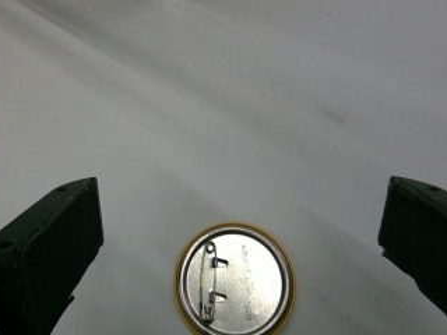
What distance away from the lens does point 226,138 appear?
14.2 centimetres

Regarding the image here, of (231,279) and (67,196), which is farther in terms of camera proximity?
(231,279)

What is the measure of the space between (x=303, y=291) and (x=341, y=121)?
7.9 cm

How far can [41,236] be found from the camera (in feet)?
0.196

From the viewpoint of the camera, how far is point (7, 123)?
149mm

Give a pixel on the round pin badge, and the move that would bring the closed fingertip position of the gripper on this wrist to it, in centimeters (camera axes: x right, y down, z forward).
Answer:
[235, 278], offset (0.0, 3.5, 0.0)

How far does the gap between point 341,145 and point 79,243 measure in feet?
0.374

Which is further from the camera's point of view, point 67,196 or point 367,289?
point 367,289

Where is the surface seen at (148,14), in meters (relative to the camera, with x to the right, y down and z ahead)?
(-0.046, -0.094, 0.185)

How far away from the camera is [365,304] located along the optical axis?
10.9cm

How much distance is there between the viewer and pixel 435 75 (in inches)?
6.19

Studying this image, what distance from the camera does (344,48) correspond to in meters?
0.168

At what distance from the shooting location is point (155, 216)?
0.410ft

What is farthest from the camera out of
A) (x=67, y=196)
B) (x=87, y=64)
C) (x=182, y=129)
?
(x=87, y=64)

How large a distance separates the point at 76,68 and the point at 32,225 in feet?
0.428

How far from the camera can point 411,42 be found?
6.64 inches

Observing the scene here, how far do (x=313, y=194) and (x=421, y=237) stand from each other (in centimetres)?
5.4

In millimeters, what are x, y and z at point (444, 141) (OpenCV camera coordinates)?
(99, -12, 139)
